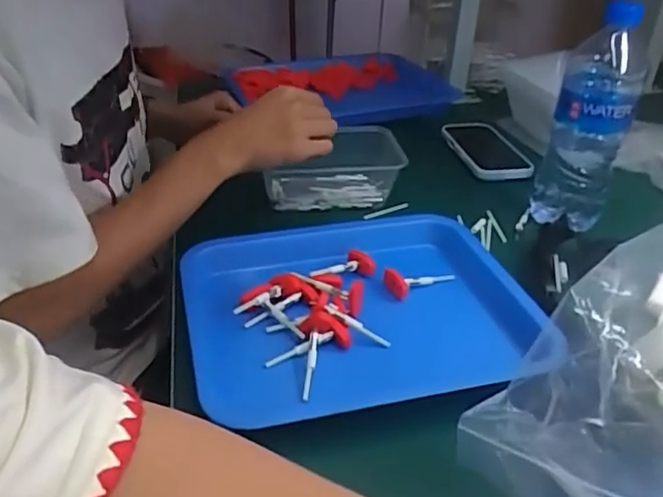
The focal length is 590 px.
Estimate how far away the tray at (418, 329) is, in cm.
52.6
